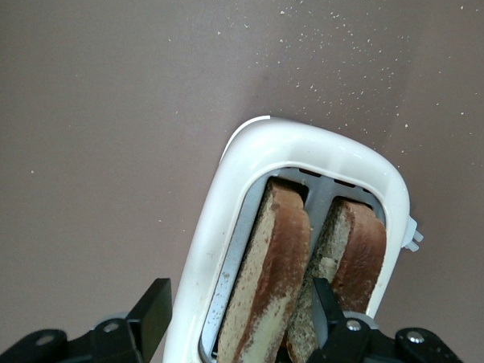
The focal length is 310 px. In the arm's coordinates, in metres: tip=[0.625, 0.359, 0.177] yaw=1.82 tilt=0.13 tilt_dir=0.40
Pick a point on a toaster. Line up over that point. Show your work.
Toaster: pixel (240, 186)
Where the gripper would land: (240, 291)
Gap right in the image ≈ 0.001 m
Gap up in the image ≈ 0.051 m
Image right, in the arm's axes = (cos(yaw), sin(yaw)) = (cos(1.82), sin(1.82)) = (-0.247, 0.969)
Image up, in the arm's axes = (-sin(yaw), cos(yaw)) = (-0.969, -0.247)
Move = gap right · image right + gap up · image up = 0.001 · (-0.247, 0.969) + 0.051 · (-0.969, -0.247) = (-0.050, -0.012) m
Target = tip + move = (0.625, 0.359) + (-0.050, -0.012) = (0.575, 0.347) m
Distance to move = √((-0.050)² + (-0.012)²) = 0.051 m
Lined up before the move (within 0.02 m)? 0.051 ≥ 0.02, so no
